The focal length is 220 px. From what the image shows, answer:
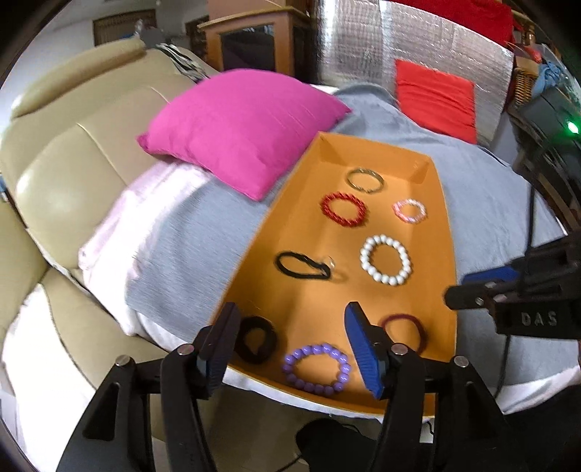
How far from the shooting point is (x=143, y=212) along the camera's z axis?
0.341 meters

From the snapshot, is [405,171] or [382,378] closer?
[382,378]

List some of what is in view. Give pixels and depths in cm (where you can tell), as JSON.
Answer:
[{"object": "magenta pillow", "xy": [236, 123], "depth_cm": 30.5}, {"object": "black scrunchie", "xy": [256, 340], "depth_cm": 19.9}, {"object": "maroon hair band", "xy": [405, 329]}, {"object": "orange tray", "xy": [445, 232], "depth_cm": 20.6}, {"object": "beige sofa", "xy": [55, 174]}, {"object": "purple bead bracelet", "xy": [317, 369]}]

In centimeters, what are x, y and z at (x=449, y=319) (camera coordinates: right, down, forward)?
(14.1, 6.2, 15.3)

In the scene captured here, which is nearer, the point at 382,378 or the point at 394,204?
the point at 382,378

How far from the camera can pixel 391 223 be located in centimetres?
28.0

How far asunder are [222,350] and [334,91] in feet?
2.403

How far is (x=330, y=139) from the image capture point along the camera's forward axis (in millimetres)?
339

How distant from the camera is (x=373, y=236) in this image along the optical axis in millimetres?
267

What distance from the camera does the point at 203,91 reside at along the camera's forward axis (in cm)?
34.7

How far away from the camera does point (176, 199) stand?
0.339 meters

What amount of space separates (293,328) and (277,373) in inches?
1.81

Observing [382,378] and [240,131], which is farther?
[240,131]

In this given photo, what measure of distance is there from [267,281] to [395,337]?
0.147 meters

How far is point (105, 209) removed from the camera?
1.089 ft

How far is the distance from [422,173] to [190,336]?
1.363 feet

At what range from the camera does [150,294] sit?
0.242 metres

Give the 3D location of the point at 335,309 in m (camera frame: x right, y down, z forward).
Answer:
(0.046, 0.060, 0.215)
